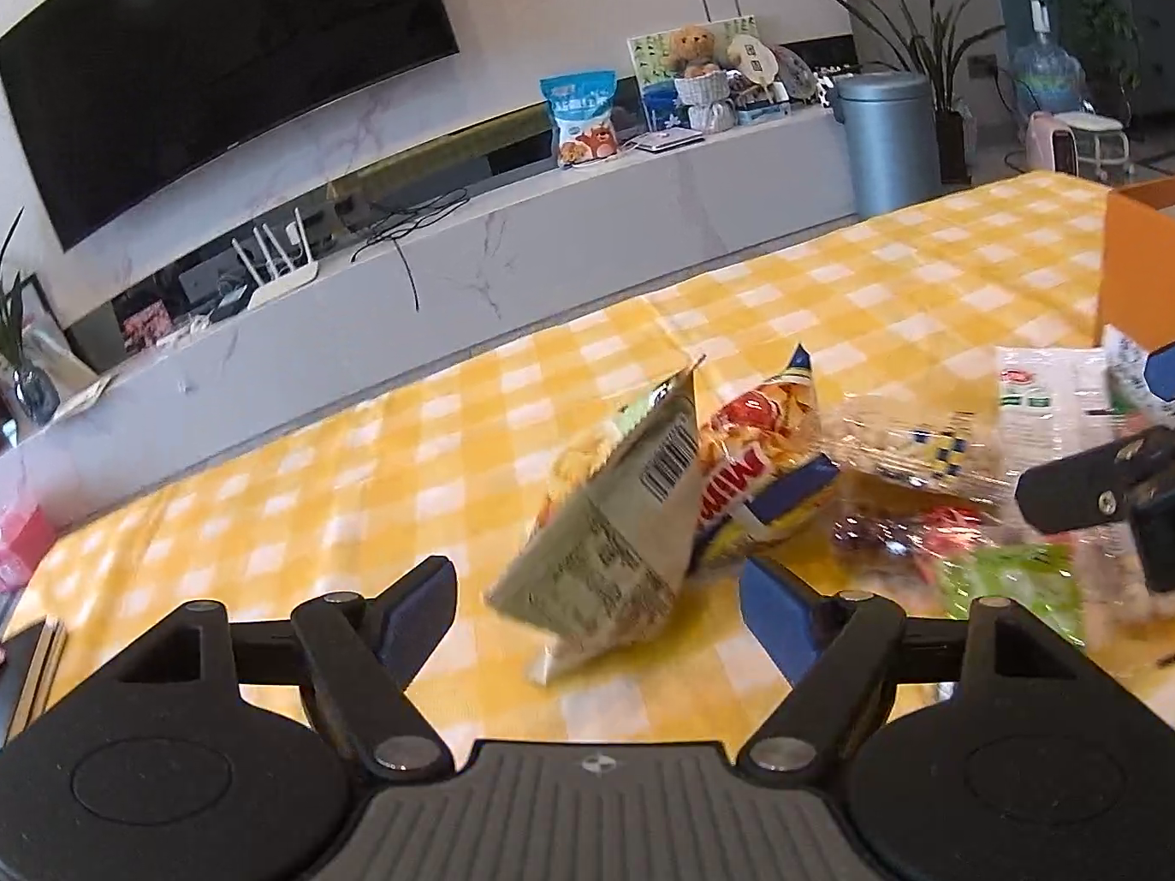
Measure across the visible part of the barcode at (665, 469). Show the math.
True size ≈ 2.5 cm
Edges: (651, 492), (692, 429)
Size in the image = √((692 − 651)² + (492 − 429)²) = 75 px
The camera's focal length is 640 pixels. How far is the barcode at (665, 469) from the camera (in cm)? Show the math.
Depth = focal length × true size ÷ size in the image = 640 × 2.5 ÷ 75 = 21.3 cm
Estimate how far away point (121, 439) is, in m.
1.449
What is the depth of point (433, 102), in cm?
148.2
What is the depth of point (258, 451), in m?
0.487
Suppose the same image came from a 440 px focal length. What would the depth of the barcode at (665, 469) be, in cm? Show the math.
Depth = focal length × true size ÷ size in the image = 440 × 2.5 ÷ 75 = 14.7 cm
